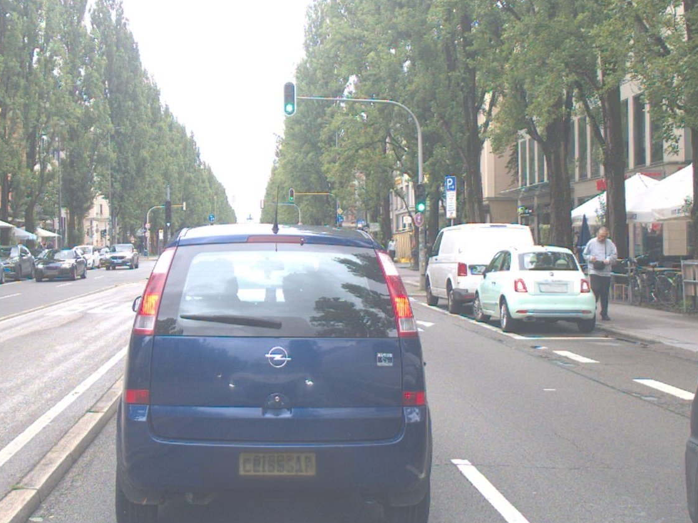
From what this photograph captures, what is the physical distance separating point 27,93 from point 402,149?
25.3m

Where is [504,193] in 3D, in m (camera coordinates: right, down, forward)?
(10.98, -4.62, 72.82)

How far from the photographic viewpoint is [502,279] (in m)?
19.0

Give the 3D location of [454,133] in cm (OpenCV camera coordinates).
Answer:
(463, -534, 4471)

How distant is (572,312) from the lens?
59.4 ft

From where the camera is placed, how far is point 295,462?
16.0ft

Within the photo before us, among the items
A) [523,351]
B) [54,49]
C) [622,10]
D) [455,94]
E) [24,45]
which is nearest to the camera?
[523,351]

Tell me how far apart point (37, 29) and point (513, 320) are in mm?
55796

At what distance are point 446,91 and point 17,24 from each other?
2905 centimetres

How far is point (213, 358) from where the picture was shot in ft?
16.1

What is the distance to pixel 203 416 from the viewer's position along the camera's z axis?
489 cm

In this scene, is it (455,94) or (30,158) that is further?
(30,158)

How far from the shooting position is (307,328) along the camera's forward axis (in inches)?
198

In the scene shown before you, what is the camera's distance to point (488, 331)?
18210 millimetres

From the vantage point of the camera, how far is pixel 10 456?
669cm

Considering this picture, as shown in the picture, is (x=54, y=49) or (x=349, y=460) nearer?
(x=349, y=460)

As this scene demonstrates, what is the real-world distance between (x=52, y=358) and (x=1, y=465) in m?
6.13

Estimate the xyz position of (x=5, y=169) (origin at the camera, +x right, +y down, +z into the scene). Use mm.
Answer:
(-20474, -5232, 59010)

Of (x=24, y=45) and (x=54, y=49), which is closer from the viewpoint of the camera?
(x=24, y=45)

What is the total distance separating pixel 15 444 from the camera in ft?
22.9

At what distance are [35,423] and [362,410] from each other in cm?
383

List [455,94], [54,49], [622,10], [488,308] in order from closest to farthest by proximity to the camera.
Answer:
[622,10] → [488,308] → [455,94] → [54,49]

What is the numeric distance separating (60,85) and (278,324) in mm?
75421
